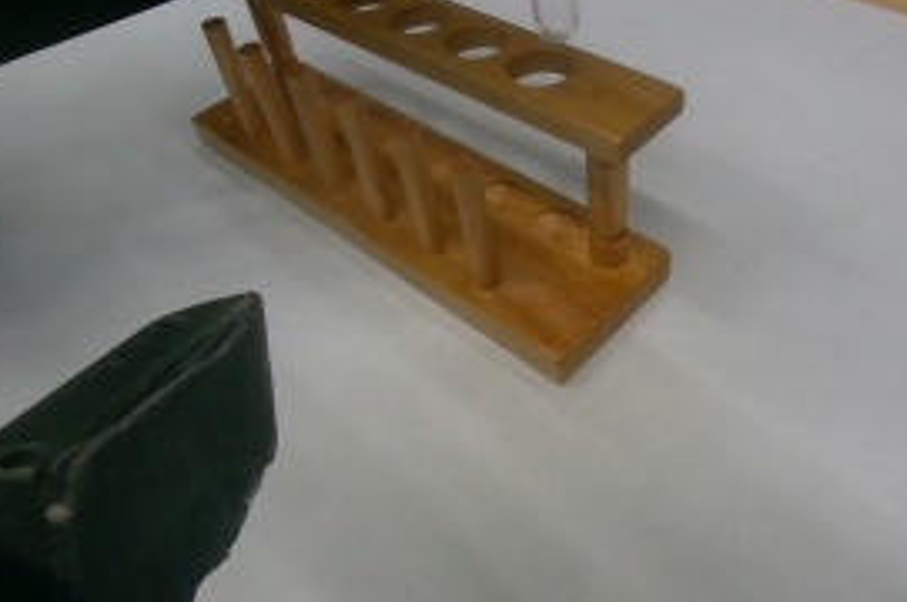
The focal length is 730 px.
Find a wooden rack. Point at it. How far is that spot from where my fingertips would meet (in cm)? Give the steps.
Where the fingertips would meet: pixel (608, 323), depth ≈ 11.2 cm
Wooden rack: pixel (530, 259), depth ≈ 27.9 cm
Ahead = object depth - fingertip depth = 27.9 - 11.2 = 16.7 cm
Right of the fingertips ≈ -1.7 cm
Down from the fingertips ≈ -1.5 cm
Straight-line distance = √(ahead² + right² + down²) = √(16.7² + (-1.7)² + (-1.5)²) = 16.9 cm
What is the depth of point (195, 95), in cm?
40.3
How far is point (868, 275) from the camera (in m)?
0.284
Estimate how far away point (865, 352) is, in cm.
25.9
